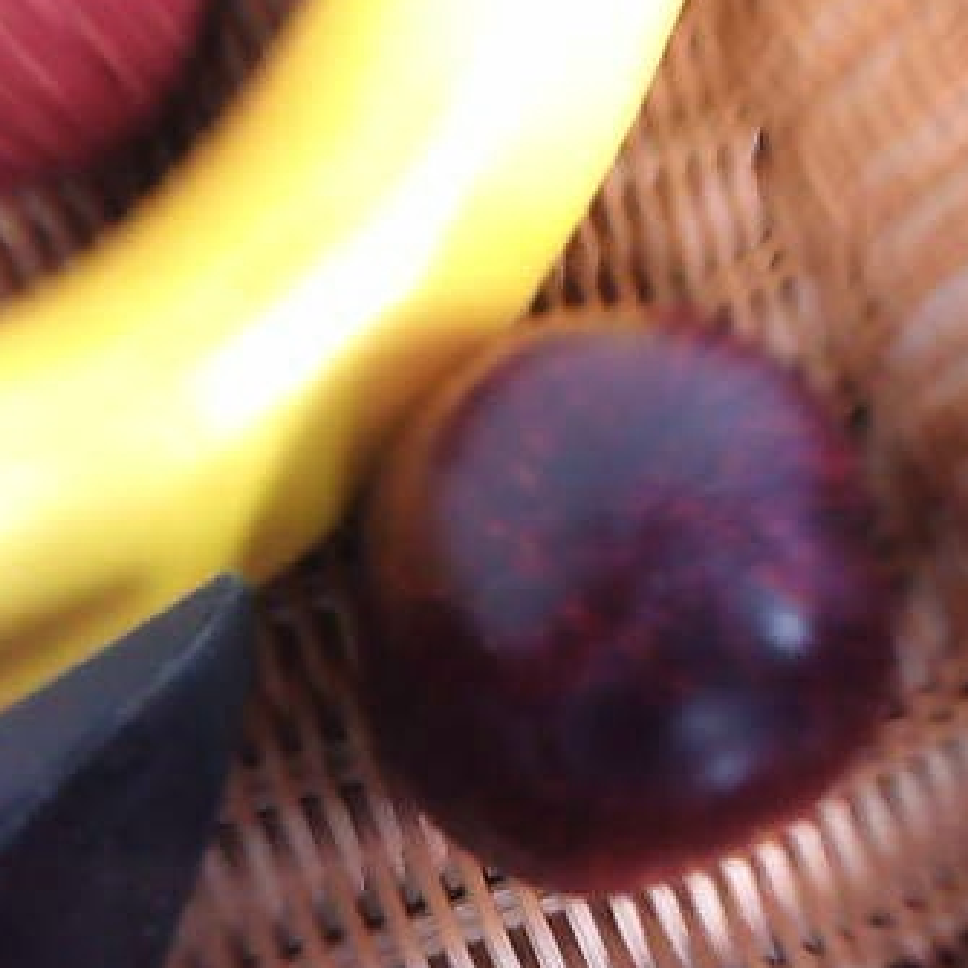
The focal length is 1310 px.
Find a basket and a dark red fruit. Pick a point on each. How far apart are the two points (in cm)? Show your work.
Basket: pixel (937, 151), depth ≈ 17.3 cm
Dark red fruit: pixel (622, 593), depth ≈ 12.0 cm
Offset across the image ≈ 6.2 cm
Depth offset = 17.3 − 12.0 = 5.3 cm
Distance = √(offset across the image² + depth offset²) = √(6.2² + 5.3²) = 8.2 cm
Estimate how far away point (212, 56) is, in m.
0.184
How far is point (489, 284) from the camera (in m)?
0.152
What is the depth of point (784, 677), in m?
0.122
